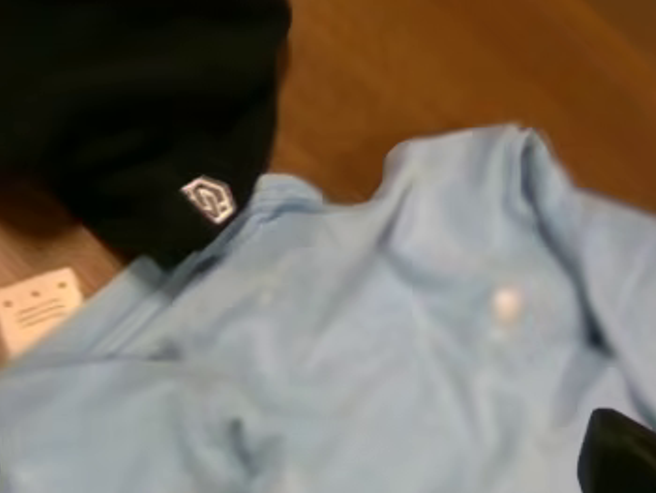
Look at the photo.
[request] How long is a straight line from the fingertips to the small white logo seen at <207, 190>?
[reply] 13.7 centimeters.
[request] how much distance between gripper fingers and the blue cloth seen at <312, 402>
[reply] 12.6 centimeters.
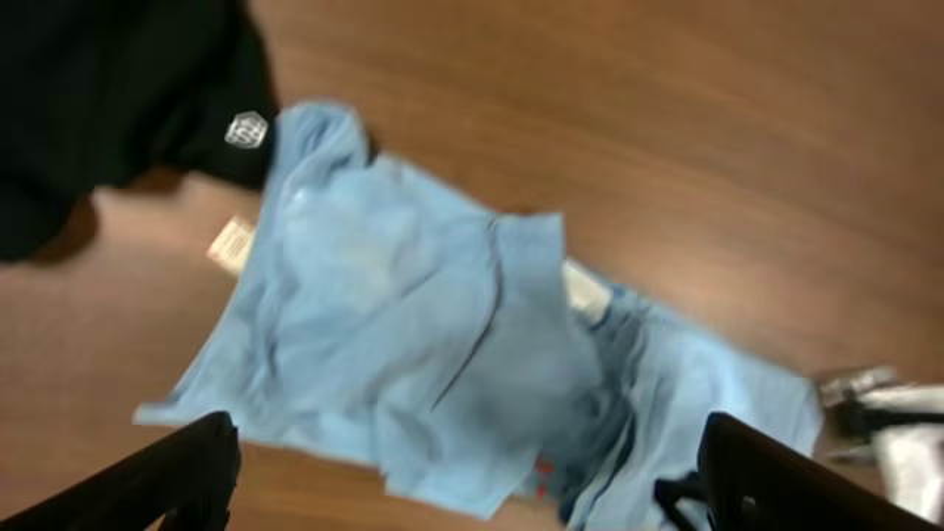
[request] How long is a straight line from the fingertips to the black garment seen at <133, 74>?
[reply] 25.6 centimeters.
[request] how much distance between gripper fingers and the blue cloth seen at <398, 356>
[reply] 21.3 centimeters.
